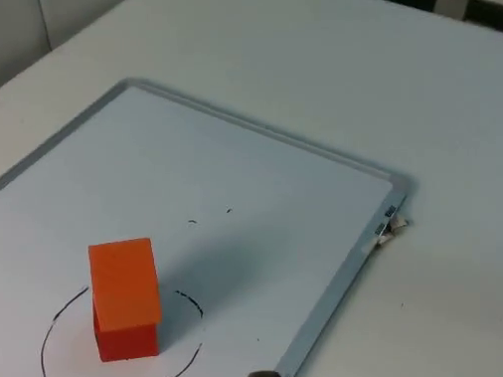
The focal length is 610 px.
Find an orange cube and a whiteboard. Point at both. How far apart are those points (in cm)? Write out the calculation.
Orange cube: at (126, 307), depth ≈ 46.7 cm
Whiteboard: at (263, 223), depth ≈ 63.5 cm
Gap across the image ≈ 13.8 cm
Depth gap = 63.5 - 46.7 = 16.8 cm
Straight-line distance = sqrt(gap across the image^2 + depth gap^2) = sqrt(13.8^2 + 16.8^2) = 21.7 cm
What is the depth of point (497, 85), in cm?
80.3
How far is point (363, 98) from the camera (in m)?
0.789
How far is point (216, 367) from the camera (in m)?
0.520
